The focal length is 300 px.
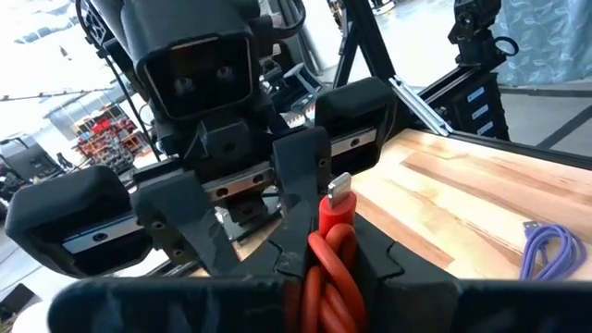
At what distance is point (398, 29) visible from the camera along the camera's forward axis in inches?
145.77

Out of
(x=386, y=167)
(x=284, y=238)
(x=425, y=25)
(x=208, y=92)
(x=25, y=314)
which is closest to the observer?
(x=284, y=238)

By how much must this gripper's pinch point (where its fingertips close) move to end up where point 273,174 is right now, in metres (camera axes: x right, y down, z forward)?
(-0.023, -0.016, 0.050)

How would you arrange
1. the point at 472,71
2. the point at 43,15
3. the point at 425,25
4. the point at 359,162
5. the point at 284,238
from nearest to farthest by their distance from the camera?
the point at 284,238 → the point at 359,162 → the point at 472,71 → the point at 425,25 → the point at 43,15

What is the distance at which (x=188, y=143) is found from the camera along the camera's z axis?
0.493ft

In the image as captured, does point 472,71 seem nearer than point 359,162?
No

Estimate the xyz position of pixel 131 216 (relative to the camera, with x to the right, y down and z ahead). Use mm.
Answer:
(-82, 24, 147)

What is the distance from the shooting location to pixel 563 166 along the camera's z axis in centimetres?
35.9

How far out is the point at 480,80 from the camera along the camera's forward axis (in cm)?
64.9

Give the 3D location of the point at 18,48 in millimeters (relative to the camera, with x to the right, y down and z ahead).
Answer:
(-3730, -1613, 3969)

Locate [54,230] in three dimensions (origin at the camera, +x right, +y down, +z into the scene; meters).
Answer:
(-0.106, 0.027, 0.129)

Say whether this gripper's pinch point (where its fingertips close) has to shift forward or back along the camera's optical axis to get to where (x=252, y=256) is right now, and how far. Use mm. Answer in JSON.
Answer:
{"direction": "back", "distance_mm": 43}

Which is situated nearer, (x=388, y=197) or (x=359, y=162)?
(x=359, y=162)

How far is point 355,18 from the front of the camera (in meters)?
0.55

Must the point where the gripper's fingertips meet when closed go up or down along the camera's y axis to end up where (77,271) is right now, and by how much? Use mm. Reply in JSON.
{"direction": "down", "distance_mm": 31}

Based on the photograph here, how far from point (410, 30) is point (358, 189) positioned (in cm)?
359.0

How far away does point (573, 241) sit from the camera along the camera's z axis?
27.7 centimetres

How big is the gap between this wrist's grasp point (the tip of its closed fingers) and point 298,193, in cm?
3.4

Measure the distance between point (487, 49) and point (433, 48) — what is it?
8.676 ft

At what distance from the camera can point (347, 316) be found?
0.06m

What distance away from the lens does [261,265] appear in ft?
0.21

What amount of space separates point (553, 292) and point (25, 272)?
17.089ft

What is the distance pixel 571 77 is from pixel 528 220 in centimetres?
219.6

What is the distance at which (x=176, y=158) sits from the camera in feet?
0.50

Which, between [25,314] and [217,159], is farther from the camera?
[25,314]

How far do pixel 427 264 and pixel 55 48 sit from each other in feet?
18.47

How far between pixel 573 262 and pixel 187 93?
1.126ft
